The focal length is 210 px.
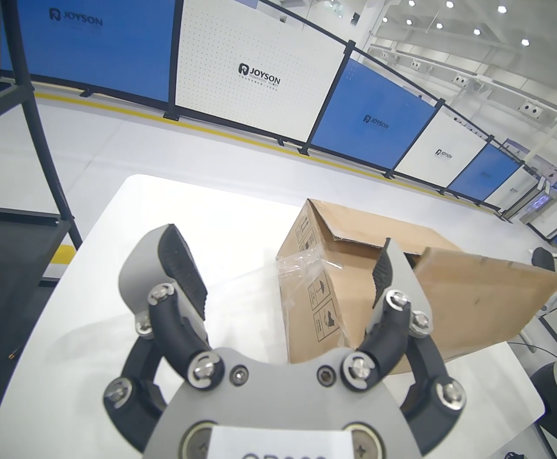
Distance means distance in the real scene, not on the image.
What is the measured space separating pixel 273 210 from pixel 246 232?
0.402ft

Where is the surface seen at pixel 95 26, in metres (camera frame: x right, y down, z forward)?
(-1.451, -1.574, 1.405)

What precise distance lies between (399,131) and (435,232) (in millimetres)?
2805

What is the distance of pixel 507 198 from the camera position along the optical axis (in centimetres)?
391.5

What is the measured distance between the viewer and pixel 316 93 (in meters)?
2.146

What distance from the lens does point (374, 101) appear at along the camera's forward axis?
2309 millimetres

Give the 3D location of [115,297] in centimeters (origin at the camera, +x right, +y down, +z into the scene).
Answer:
(-24.4, 9.8, 29.0)

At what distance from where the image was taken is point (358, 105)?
2.310 meters

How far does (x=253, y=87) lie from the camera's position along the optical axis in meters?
2.000

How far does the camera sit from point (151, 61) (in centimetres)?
168.4

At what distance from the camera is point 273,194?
1740 mm

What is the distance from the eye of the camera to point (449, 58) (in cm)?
414.6

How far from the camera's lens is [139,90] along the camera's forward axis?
183.1 centimetres

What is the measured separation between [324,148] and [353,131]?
1.310 ft

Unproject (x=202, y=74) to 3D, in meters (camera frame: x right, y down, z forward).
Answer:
(-0.746, -1.433, 1.843)

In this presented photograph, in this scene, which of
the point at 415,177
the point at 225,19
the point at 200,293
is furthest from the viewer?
the point at 415,177

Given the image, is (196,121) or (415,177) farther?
(415,177)

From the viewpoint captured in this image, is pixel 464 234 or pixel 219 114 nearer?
pixel 219 114

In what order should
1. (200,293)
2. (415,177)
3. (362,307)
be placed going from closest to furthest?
(200,293) < (362,307) < (415,177)

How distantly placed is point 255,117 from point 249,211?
205.0 centimetres

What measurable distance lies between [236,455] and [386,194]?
286.5cm

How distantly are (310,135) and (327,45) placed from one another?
0.855m
